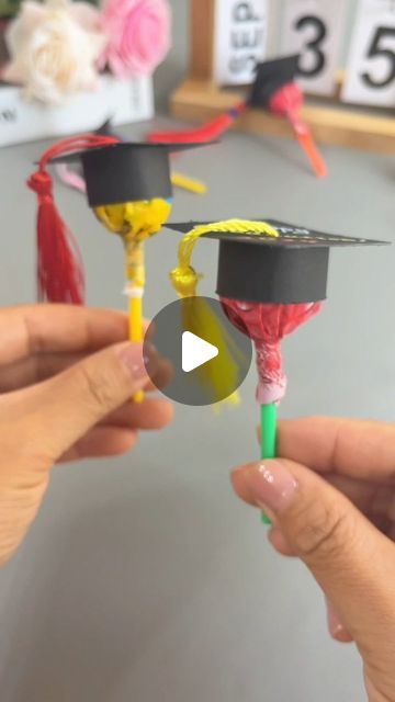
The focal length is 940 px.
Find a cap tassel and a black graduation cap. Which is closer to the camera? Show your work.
Cap tassel: at (56, 229), depth ≈ 31.9 cm
Black graduation cap: at (275, 262), depth ≈ 23.6 cm
Compare the depths: 23.6 < 31.9
Closer to the camera: black graduation cap
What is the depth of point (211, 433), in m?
0.362
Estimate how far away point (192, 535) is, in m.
0.330
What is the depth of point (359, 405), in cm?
37.0
